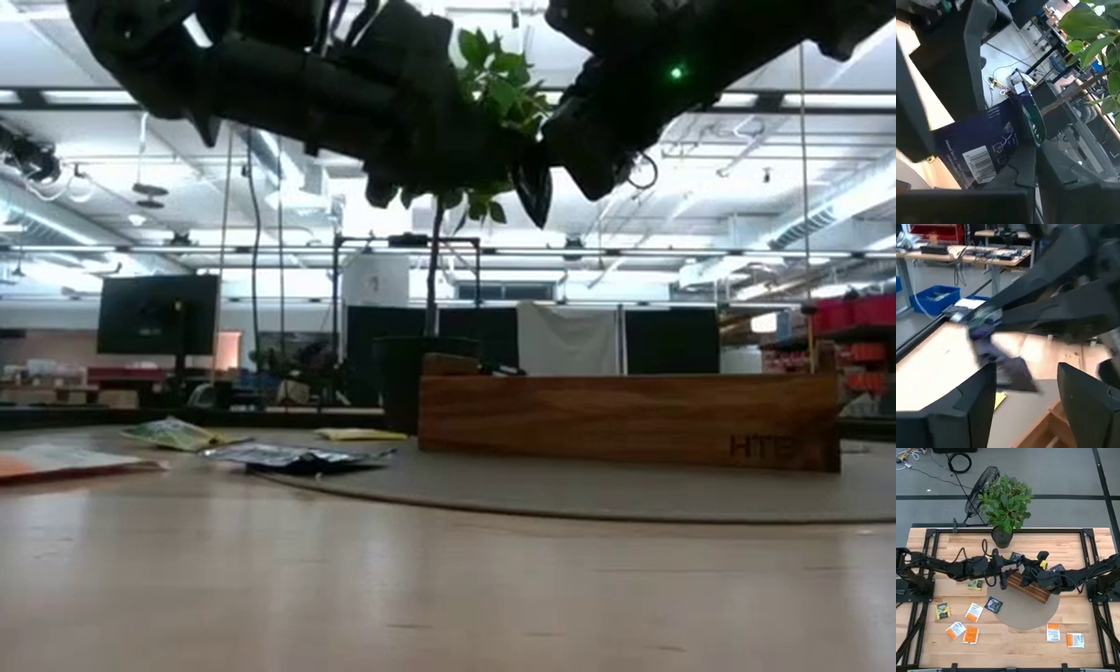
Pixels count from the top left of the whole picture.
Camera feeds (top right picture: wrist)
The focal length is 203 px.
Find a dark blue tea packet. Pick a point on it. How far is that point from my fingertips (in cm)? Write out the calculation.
Where the fingertips would meet: pixel (1034, 147), depth ≈ 10.9 cm
Dark blue tea packet: pixel (981, 149), depth ≈ 10.1 cm
Ahead = object depth − fingertip depth = 10.1 − 10.9 = -0.8 cm
Right of the fingertips ≈ -2.8 cm
Down from the fingertips ≈ 0.0 cm
Straight-line distance = √(ahead² + right² + down²) = √((-0.8)² + (-2.8)² + 0.0²) = 2.9 cm
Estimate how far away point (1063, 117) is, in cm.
240.7
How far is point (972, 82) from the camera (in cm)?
11.0
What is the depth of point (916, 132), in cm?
7.3
